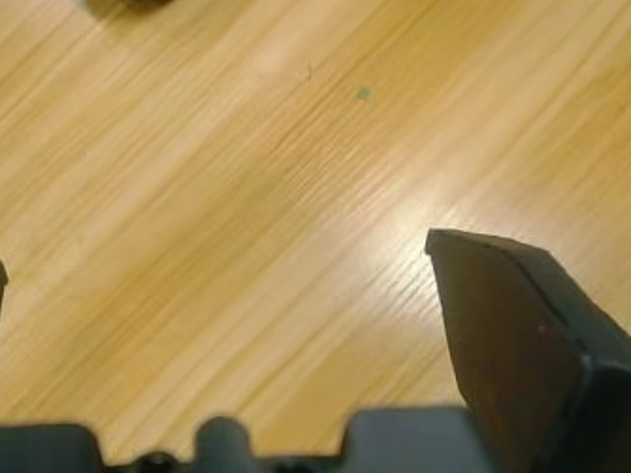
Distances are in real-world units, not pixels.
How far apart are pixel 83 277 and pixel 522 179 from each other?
23.7 centimetres

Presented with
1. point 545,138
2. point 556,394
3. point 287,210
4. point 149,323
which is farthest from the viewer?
point 545,138

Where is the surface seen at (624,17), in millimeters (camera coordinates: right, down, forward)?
(166, -117, 352)

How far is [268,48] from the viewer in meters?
0.328

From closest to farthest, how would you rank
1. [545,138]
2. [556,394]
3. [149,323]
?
[556,394] → [149,323] → [545,138]

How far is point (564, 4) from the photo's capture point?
13.81 inches

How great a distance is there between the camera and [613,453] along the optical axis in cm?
8.1

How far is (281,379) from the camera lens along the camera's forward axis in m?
0.279

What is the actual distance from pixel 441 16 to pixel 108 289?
9.36 inches

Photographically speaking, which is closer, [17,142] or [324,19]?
[17,142]

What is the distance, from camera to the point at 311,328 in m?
0.288

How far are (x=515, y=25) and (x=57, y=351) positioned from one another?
305mm

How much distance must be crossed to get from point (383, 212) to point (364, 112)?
0.187ft

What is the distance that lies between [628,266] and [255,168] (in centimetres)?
19.6

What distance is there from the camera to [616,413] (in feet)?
0.260

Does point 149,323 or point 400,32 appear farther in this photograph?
point 400,32

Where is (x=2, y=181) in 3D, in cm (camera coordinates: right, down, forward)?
(-17.2, -3.2, 29.2)

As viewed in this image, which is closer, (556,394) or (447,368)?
(556,394)

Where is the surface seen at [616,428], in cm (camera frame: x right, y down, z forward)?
(4.0, 2.6, 8.0)

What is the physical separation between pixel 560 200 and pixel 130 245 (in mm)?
226

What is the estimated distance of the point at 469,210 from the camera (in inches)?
12.33

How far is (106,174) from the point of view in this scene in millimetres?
299

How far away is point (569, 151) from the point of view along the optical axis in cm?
32.7
